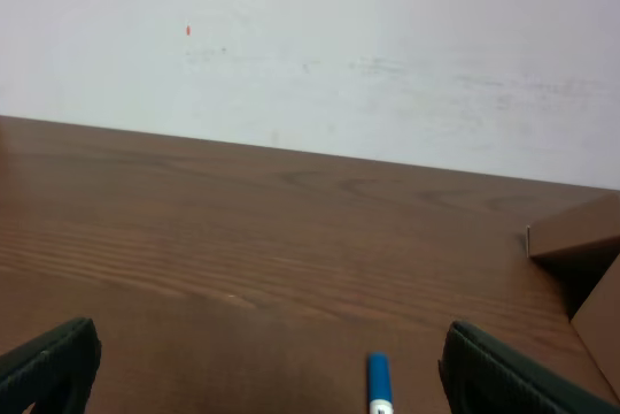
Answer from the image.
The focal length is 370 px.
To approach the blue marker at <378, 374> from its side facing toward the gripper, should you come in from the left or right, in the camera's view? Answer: left
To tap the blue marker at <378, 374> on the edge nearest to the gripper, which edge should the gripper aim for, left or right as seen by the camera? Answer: left
